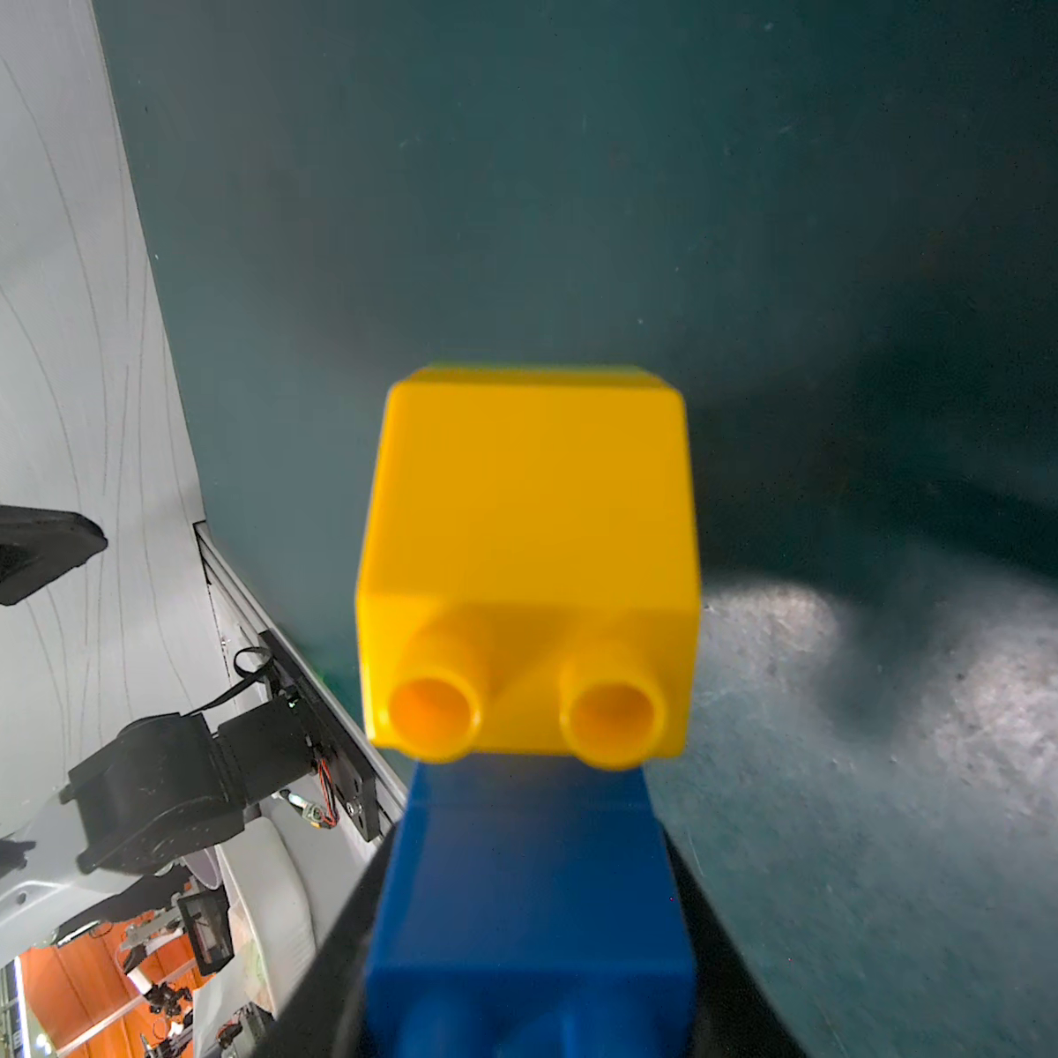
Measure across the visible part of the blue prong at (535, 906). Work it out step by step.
Actual size ≈ 3.3 cm
Opposite edges: (379, 906), (681, 906)
Size in pixels = 681 - 379 = 302 px
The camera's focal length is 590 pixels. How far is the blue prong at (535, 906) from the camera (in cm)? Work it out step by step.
Distance = focal length × actual size / size in pixels = 590 × 3.3 / 302 = 6.4 cm
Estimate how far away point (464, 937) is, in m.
0.062
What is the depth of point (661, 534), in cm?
7.5
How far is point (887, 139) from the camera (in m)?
0.106
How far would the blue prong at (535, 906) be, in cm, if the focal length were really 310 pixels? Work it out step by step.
Distance = focal length × actual size / size in pixels = 310 × 3.3 / 302 = 3.4 cm
